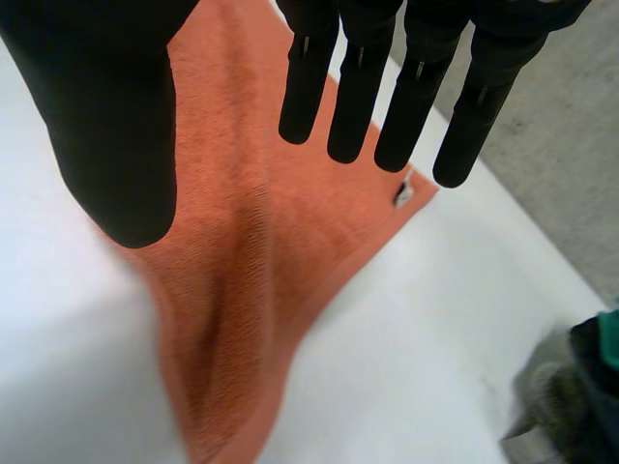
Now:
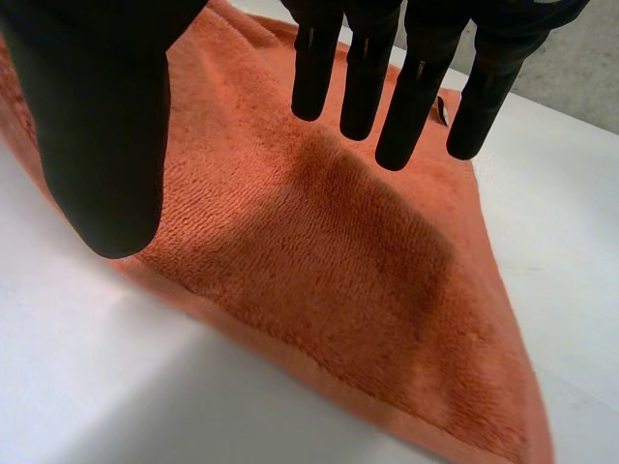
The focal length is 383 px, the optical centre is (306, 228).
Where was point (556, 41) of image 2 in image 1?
[530, 128]
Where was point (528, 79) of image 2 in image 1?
[495, 151]
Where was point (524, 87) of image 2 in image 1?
[491, 156]
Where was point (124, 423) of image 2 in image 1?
out of view
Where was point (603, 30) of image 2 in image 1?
[566, 137]
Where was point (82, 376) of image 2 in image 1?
out of view
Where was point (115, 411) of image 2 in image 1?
out of view
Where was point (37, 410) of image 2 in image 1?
out of view
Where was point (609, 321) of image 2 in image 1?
[353, 339]
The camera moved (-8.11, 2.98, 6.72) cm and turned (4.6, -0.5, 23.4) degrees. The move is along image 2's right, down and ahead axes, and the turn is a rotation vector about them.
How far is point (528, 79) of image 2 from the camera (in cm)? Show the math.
Match in image 1: (495, 151)
Lens distortion: small
Without the rotation = (495, 151) rotated by (-4.6, 0.5, -23.4) degrees = (456, 114)
Parallax in x = 456 - 528 = -72 px
Pixels from centre = 456 - 306 = 150 px
Depth = (focal length * move right - pixels from centre * move ahead) / parallax = (383 * (-8.11) - 150 * 6.72) / (-72) = (-3106.13 - 1008) / (-72) = -4114.13 / (-72) = 57.1 cm
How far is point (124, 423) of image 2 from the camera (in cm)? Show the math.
Match in image 1: out of view, so can't triangulate
Estimated depth ≈ 11.2 cm
